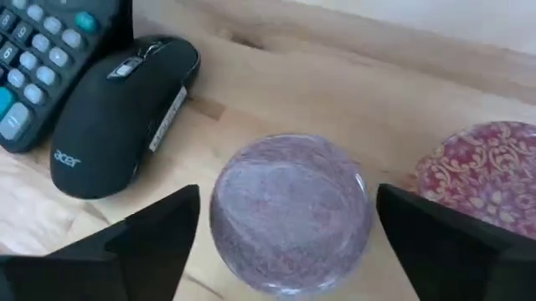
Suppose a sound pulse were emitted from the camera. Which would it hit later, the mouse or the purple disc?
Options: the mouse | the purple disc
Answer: the mouse
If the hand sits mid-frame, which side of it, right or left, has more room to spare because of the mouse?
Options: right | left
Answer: right
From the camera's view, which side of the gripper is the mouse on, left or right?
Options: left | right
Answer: left
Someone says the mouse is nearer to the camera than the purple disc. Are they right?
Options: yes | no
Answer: no
